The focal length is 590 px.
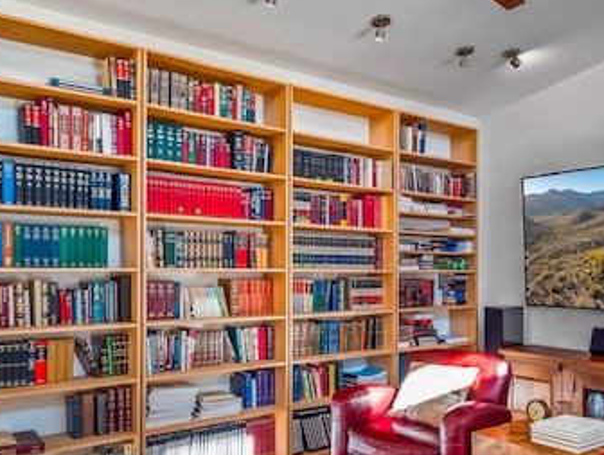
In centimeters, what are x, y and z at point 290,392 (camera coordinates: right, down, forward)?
(-7, 109, 380)

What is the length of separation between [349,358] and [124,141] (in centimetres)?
216

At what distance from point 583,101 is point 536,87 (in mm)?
381

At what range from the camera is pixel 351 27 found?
11.9 feet

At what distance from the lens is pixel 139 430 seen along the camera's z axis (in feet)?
10.4

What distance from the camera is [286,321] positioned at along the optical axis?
3.78 m

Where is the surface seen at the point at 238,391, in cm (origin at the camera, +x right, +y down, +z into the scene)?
(-41, 106, 372)

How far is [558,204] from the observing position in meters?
4.49

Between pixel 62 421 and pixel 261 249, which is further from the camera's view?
pixel 261 249

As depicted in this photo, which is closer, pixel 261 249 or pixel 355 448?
pixel 355 448

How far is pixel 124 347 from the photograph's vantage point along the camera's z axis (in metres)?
3.27

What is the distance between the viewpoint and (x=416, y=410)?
3156 millimetres

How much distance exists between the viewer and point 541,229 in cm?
456

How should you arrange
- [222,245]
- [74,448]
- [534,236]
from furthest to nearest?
1. [534,236]
2. [222,245]
3. [74,448]

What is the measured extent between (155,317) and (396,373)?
6.23ft

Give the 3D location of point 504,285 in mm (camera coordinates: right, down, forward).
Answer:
(1723, 499, 4945)

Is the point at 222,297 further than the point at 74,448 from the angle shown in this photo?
Yes

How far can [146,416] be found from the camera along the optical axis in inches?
128

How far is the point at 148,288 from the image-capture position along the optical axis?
3.33 meters

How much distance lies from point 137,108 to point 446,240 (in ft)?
9.14

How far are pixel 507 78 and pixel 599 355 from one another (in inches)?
84.6

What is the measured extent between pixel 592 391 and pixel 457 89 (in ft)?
8.00

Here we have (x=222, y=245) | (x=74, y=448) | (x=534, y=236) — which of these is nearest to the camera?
(x=74, y=448)
